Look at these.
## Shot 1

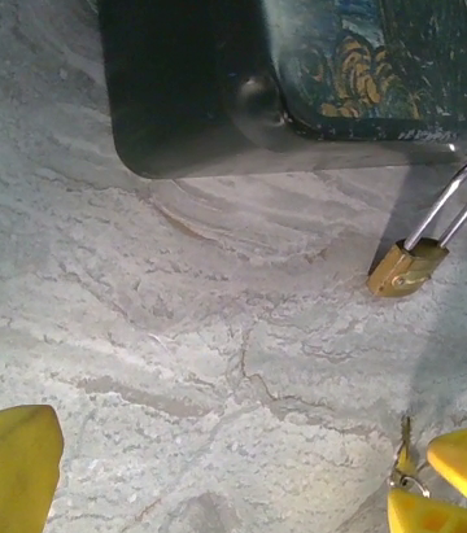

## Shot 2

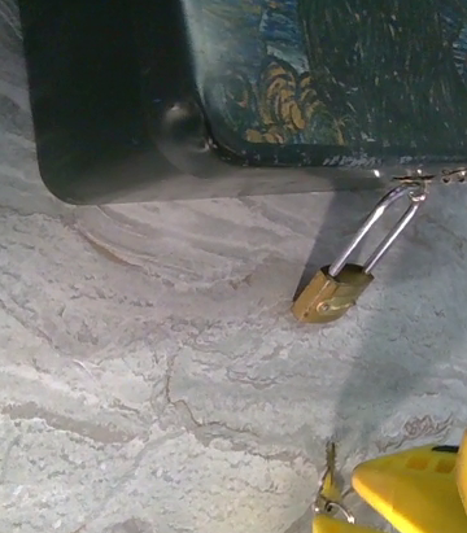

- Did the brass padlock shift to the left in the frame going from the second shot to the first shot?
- no
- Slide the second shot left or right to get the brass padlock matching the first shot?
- right
